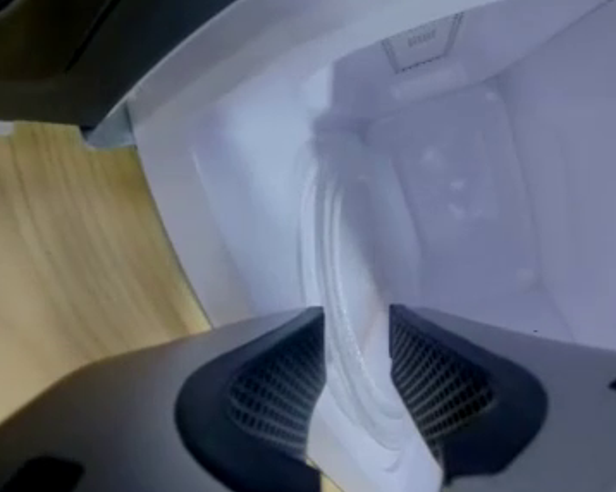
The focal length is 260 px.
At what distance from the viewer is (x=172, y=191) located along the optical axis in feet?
0.289

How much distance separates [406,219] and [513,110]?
188mm

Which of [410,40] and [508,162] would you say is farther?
[508,162]

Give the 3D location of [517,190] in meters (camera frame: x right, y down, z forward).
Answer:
(0.255, -0.057, 0.252)

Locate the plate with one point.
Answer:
(344, 246)

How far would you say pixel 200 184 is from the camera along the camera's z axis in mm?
83

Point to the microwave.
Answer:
(572,178)

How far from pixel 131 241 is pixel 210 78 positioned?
7.5cm

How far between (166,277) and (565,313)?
37.4cm

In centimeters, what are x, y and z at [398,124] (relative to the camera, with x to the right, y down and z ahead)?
(10.8, -14.5, 27.6)

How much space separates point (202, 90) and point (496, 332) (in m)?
0.121

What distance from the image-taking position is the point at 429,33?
4.65 inches

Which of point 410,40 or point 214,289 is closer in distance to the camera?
point 214,289

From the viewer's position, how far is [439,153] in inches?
10.83

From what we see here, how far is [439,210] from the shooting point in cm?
30.4

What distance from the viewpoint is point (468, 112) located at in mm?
240

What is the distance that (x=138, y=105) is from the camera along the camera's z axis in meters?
0.076

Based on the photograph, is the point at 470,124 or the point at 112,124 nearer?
the point at 112,124

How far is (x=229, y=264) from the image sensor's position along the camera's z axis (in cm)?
9.1
